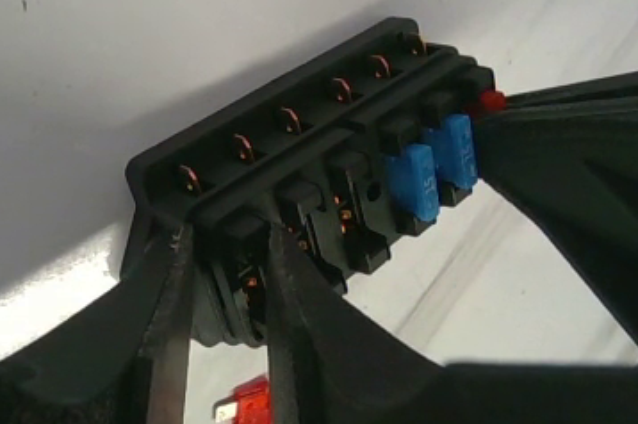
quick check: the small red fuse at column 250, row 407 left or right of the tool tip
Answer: Right.
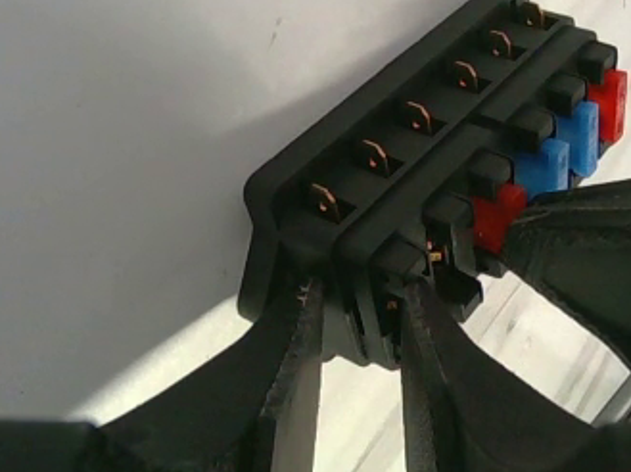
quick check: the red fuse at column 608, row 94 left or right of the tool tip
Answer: Right.
